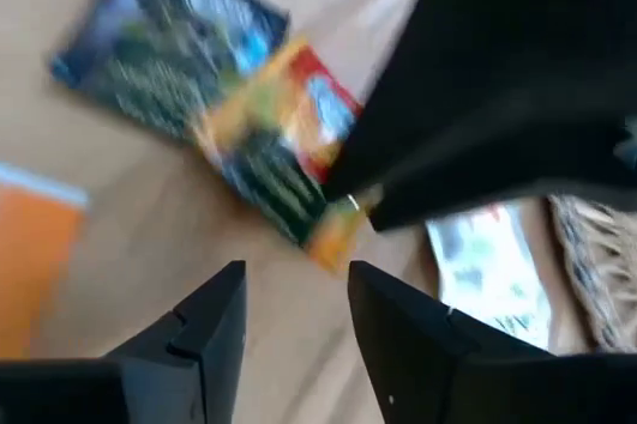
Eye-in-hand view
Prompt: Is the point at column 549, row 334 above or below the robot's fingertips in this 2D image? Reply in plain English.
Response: The point at column 549, row 334 appears below the robot's fingertips in the 2D image.

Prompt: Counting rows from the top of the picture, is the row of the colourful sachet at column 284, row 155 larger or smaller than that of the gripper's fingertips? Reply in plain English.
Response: The row number is smaller for the colourful sachet at column 284, row 155.

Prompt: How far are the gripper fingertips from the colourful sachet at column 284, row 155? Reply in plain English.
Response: The gap between the jaw tips and the colourful sachet at column 284, row 155 is about 47 mm.

